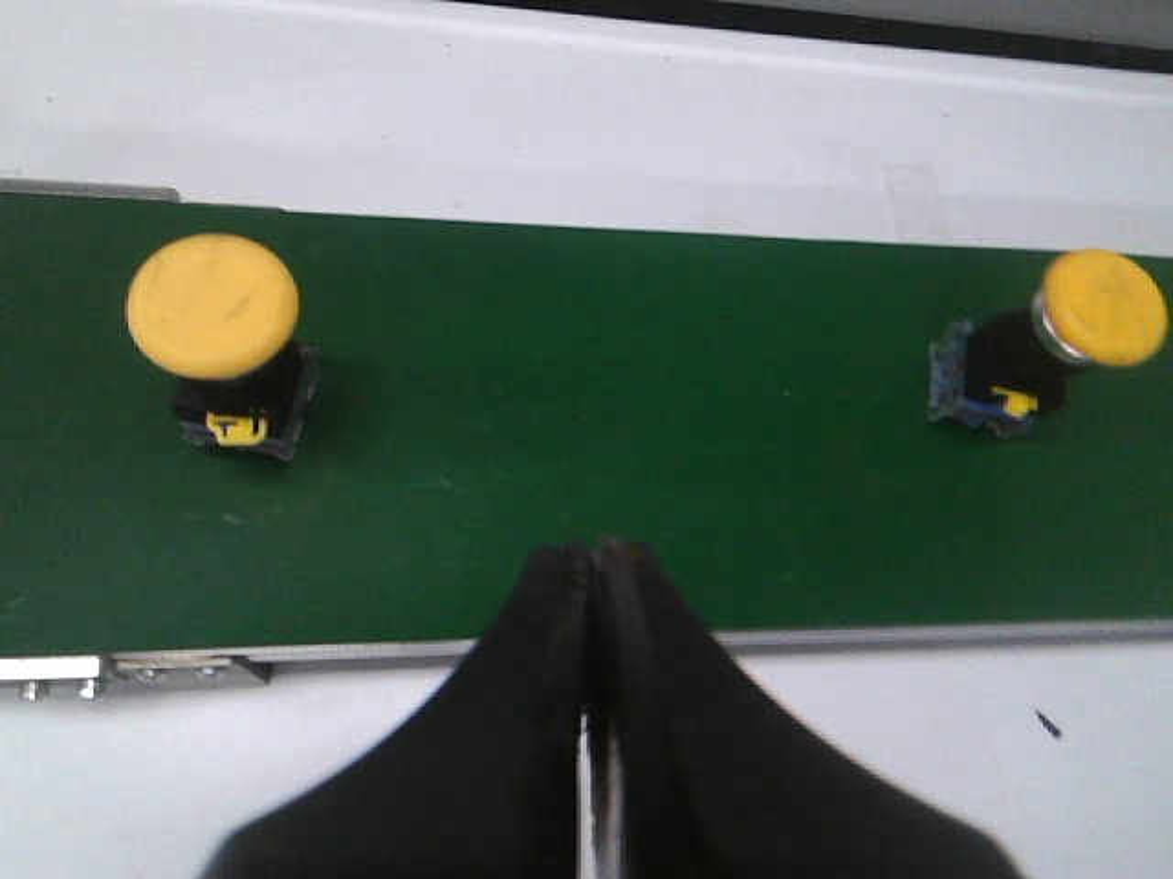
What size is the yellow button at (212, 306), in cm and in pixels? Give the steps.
True span ≈ 3.6 cm
Opposite edges: (212, 235), (212, 378)
Span in pixels = 378 - 235 = 143 px
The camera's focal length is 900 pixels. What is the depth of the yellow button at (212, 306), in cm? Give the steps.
Distance from the camera = focal length · true span / span in pixels = 900 · 3.6 / 143 = 22.7 cm
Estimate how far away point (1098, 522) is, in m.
0.324
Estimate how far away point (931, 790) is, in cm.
34.3
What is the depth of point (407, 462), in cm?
28.6
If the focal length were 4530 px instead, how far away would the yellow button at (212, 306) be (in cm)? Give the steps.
Distance from the camera = focal length · true span / span in pixels = 4530 · 3.6 / 143 = 114.0 cm
